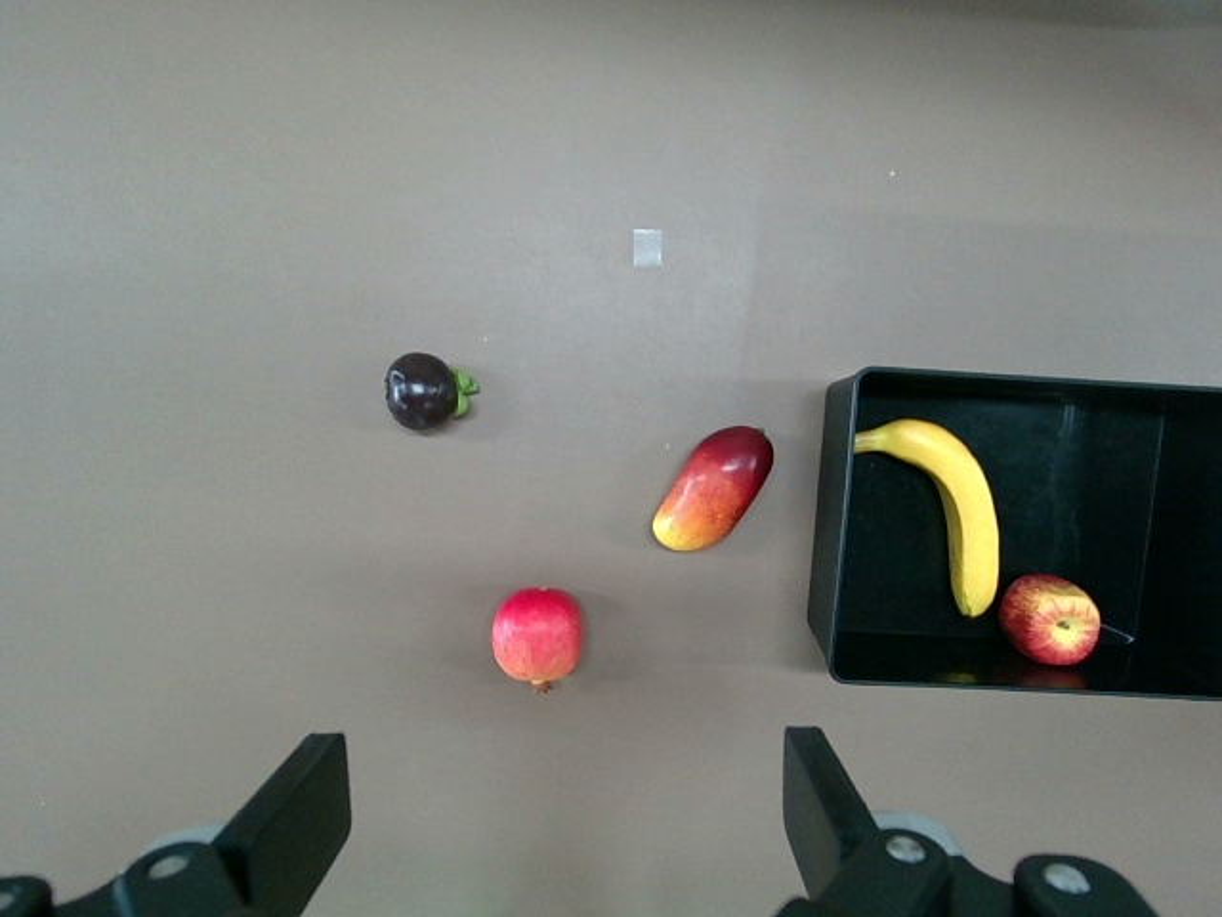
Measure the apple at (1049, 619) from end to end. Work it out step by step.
Actual size ≈ 7.2 cm
Endpoints: (1030, 658), (1068, 581)
Apparent size = sqrt((1068 - 1030)^2 + (658 - 581)^2) = 86 px
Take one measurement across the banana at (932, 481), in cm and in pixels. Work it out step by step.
Actual size ≈ 16.1 cm
Endpoints: (894, 422), (998, 580)
Apparent size = sqrt((998 - 894)^2 + (580 - 422)^2) = 189 px
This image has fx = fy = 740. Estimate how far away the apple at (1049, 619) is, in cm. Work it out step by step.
Depth = focal length * actual size / apparent size = 740 * 7.2 / 86 = 62.0 cm
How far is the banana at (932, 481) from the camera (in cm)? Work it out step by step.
Depth = focal length * actual size / apparent size = 740 * 16.1 / 189 = 63.0 cm
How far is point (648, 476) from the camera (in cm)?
64.3
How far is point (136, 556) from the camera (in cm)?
64.3
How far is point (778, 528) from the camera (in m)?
0.650
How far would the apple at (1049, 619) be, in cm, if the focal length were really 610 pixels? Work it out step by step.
Depth = focal length * actual size / apparent size = 610 * 7.2 / 86 = 51.1 cm
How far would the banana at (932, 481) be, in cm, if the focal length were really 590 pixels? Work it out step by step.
Depth = focal length * actual size / apparent size = 590 * 16.1 / 189 = 50.3 cm
